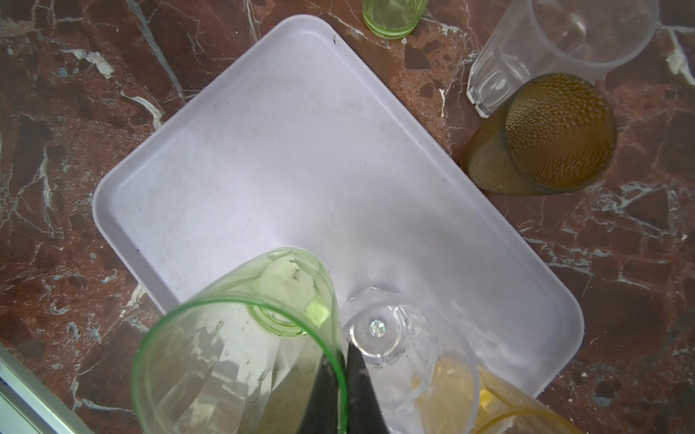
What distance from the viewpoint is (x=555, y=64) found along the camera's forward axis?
0.158 metres

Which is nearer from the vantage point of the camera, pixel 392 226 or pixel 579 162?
pixel 579 162

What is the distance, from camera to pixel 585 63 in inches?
5.94

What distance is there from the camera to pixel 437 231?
22.8 centimetres

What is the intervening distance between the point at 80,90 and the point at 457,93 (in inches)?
14.56

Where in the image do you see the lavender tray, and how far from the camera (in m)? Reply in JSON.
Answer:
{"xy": [281, 150], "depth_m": 0.232}

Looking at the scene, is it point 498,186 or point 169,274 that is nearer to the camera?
point 498,186

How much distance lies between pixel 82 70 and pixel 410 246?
355 millimetres

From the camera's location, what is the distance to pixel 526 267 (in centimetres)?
22.5

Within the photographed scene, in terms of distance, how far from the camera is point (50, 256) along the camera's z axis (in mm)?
224

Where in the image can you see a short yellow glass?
(489, 398)

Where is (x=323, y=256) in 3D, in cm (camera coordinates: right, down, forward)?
(-1.5, 3.3, 22.5)

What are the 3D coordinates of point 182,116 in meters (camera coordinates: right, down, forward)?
(-0.143, -0.088, 0.224)

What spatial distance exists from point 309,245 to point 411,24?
8.64 inches

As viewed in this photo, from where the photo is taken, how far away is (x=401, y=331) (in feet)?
0.723

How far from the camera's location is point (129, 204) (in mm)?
226

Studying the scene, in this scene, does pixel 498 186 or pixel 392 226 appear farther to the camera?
pixel 392 226

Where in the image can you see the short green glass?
(232, 339)

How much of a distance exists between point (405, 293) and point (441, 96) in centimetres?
18.3

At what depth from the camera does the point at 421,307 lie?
8.74 inches
